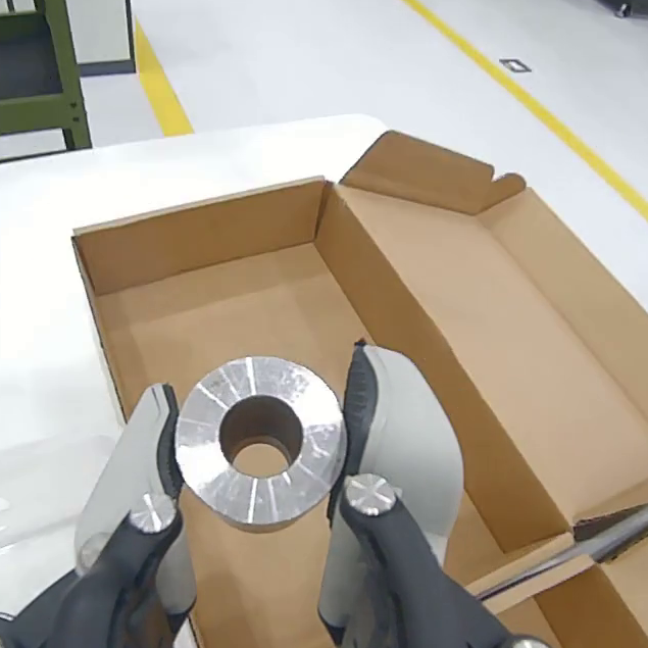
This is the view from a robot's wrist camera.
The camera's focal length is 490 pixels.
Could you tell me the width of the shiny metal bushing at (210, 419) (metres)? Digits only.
0.040
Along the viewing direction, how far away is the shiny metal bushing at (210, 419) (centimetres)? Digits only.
11.5
